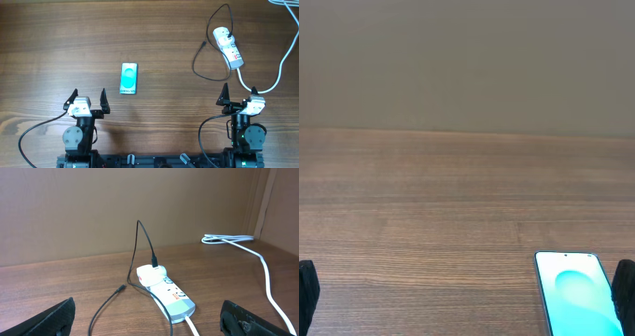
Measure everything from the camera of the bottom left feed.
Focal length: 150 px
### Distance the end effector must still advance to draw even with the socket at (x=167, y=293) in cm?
19.9 centimeters.

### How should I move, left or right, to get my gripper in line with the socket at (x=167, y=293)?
Right.

